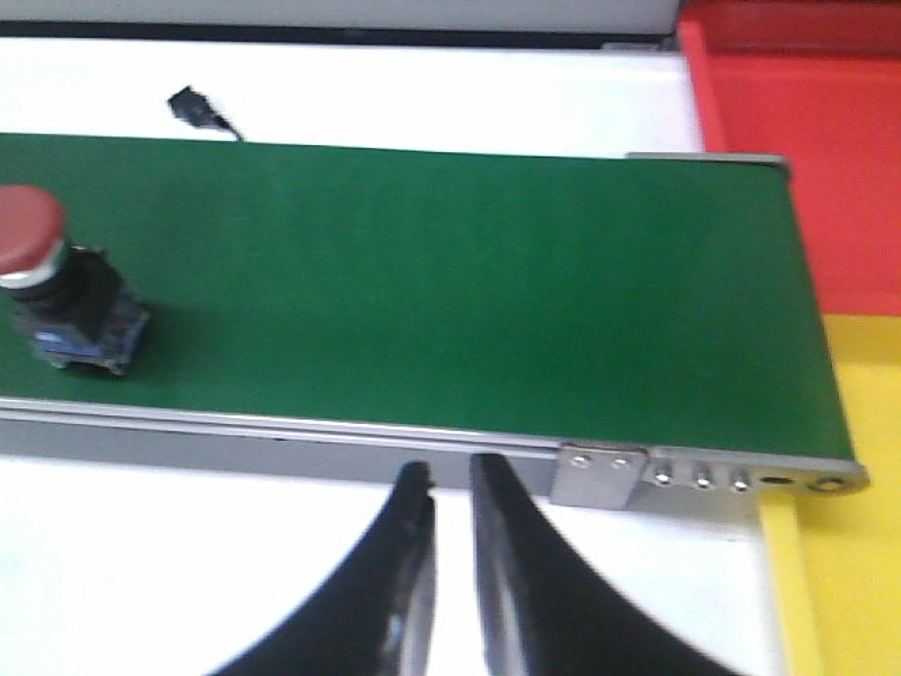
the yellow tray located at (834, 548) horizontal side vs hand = right
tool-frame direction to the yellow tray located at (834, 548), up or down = down
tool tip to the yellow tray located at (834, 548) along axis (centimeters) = 15.7
